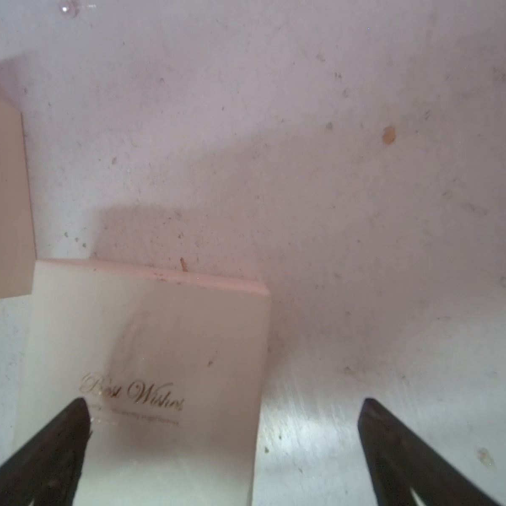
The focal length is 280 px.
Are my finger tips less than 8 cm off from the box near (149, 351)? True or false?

true

